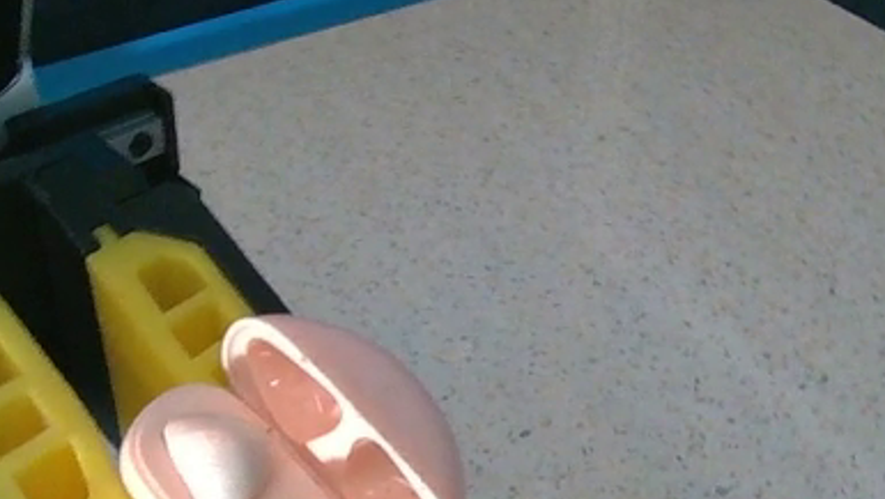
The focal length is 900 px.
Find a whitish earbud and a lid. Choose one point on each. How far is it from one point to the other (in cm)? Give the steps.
Whitish earbud: at (219, 451), depth ≈ 13.0 cm
Lid: at (322, 382), depth ≈ 12.8 cm
Offset in the image plane ≈ 1.8 cm
Depth offset = 13.0 − 12.8 = 0.2 cm
Total distance = √(offset in the image plane² + depth offset²) = √(1.8² + 0.2²) = 1.8 cm
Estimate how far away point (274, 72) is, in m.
0.64
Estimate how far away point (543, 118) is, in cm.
57.6
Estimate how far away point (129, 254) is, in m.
0.16
